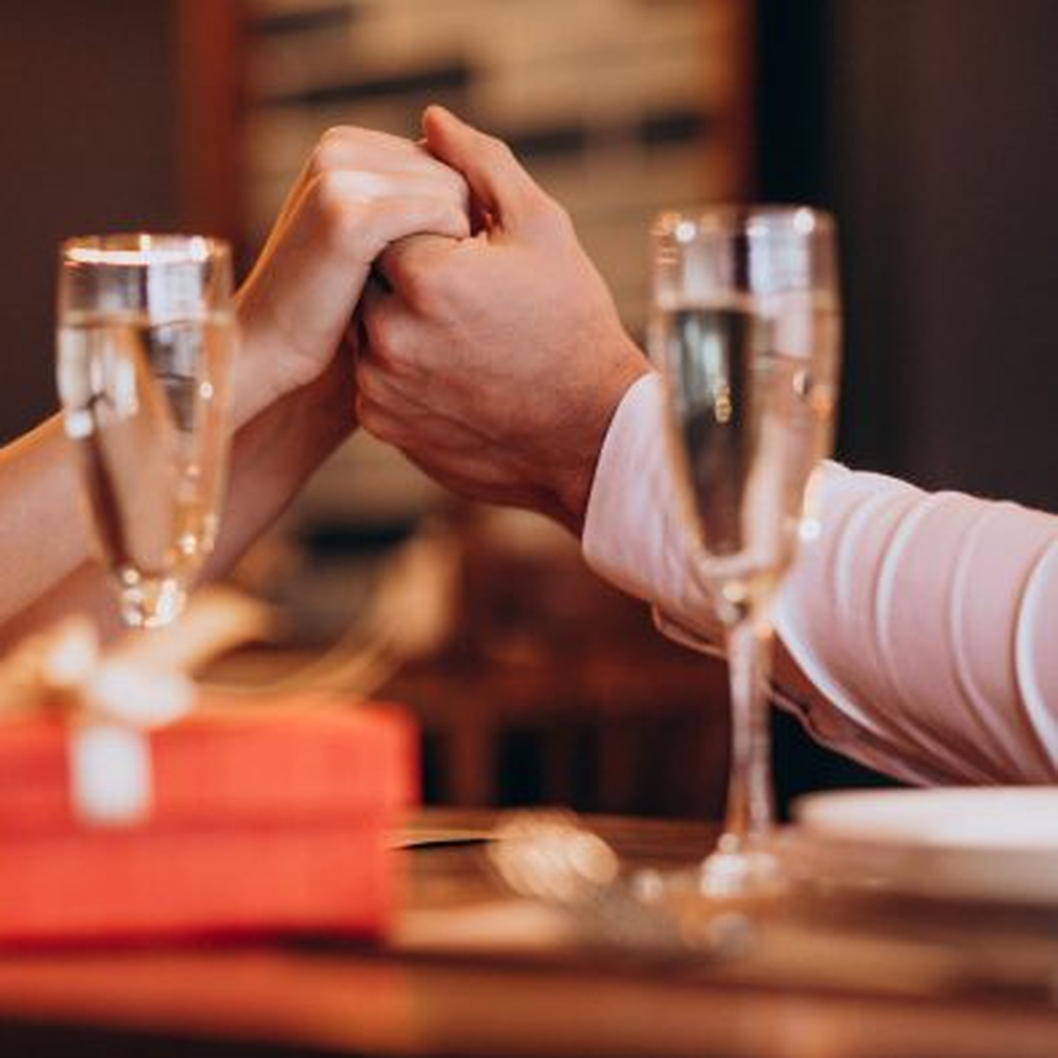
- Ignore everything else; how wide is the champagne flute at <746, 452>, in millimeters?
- Around 45 mm across.
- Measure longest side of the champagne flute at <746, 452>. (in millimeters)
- I make the champagne flute at <746, 452> about 201 mm.
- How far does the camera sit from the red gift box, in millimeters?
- 934 mm or so.
